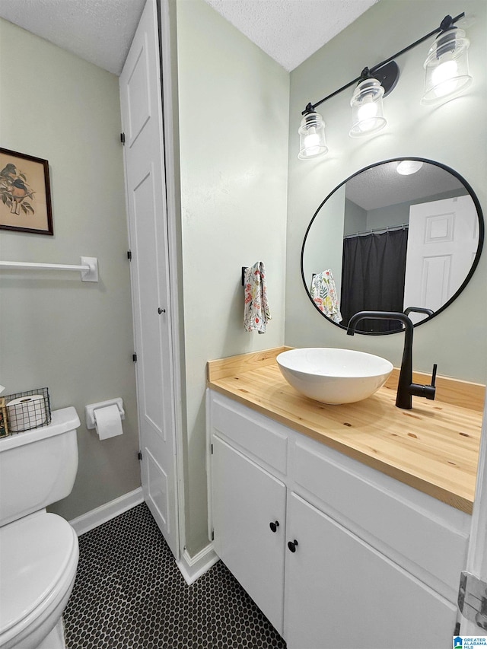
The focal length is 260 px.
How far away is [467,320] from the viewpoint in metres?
0.95

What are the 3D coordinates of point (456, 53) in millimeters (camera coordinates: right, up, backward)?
(700, 891, -858)

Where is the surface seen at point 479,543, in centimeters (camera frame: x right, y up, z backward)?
(33, -31, -37)

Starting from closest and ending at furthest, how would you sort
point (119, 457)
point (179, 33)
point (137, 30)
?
1. point (179, 33)
2. point (137, 30)
3. point (119, 457)

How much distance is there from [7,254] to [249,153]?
1258mm

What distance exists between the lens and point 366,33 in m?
1.12

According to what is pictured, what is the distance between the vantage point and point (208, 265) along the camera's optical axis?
116 centimetres

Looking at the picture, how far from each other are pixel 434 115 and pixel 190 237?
1.03 meters

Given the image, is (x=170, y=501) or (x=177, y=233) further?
(x=170, y=501)

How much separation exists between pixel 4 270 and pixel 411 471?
1.72 metres

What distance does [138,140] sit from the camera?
1.29 meters

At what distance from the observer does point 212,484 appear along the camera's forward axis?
49.3 inches

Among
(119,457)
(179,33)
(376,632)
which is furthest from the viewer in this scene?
(119,457)

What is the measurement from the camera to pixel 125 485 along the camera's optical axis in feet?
5.48

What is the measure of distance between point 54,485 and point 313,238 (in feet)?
5.67

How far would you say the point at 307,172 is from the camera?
4.57ft

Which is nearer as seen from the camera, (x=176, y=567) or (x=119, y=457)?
(x=176, y=567)

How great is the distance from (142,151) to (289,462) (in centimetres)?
149

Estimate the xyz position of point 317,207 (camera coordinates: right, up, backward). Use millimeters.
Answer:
(390, 617, -1372)

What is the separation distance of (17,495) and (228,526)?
0.89 meters

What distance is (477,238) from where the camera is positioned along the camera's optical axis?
3.01 ft

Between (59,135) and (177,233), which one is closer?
(177,233)

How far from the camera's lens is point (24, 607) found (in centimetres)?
75
